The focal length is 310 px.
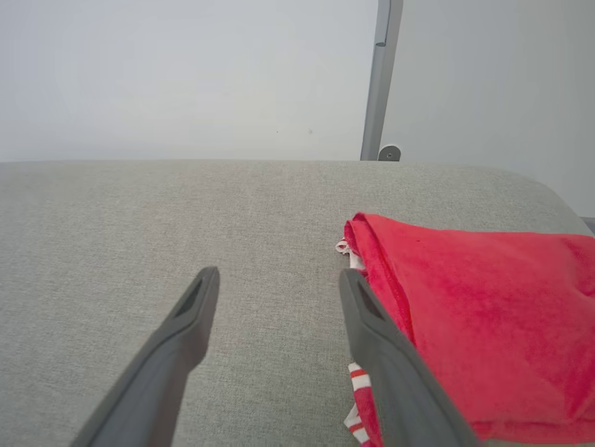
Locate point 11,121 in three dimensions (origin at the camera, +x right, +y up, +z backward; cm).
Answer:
(-64.9, 23.2, -62.6)

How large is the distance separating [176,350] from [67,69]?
723 mm

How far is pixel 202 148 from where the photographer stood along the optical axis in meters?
0.66

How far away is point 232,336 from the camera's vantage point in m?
0.23

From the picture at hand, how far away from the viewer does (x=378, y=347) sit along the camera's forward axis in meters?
0.08

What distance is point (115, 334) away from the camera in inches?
9.17

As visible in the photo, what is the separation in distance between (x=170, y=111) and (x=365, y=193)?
460 mm

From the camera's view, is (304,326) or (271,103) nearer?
(304,326)

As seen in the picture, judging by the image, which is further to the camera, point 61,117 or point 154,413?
point 61,117

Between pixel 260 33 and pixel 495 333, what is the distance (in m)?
0.54

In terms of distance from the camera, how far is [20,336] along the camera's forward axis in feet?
0.75

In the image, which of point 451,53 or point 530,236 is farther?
point 451,53

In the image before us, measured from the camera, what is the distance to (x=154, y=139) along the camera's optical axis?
649 mm

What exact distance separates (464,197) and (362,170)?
12.3cm

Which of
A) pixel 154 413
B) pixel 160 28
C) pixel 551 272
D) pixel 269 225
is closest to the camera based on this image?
pixel 154 413

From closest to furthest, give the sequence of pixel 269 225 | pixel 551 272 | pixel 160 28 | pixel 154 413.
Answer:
pixel 154 413 → pixel 551 272 → pixel 269 225 → pixel 160 28

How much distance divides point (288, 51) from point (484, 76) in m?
0.39

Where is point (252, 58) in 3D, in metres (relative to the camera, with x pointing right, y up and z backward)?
(-0.080, 0.295, -0.539)

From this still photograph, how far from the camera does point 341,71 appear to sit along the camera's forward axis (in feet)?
1.79

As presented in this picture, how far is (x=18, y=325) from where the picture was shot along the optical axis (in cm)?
23.6

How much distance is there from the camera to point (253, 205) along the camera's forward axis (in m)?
0.35

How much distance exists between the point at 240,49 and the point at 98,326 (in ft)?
1.62

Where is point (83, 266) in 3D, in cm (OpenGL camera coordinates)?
(-20.8, -4.2, -28.0)
